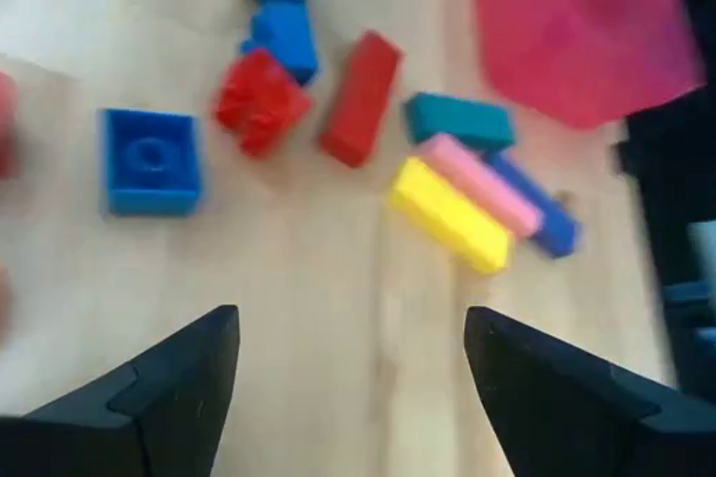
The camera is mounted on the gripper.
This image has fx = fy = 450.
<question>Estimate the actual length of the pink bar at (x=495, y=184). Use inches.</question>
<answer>3.1 inches.</answer>
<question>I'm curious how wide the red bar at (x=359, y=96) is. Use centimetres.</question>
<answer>2.7 centimetres</answer>
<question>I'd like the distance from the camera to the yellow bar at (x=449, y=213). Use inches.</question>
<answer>8.9 inches or so.</answer>
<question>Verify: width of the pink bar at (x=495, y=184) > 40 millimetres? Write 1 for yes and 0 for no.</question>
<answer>0</answer>
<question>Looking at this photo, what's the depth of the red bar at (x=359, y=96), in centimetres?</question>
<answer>22.1 centimetres.</answer>
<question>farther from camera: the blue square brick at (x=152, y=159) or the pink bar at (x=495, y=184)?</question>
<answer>The more distant is the pink bar.</answer>
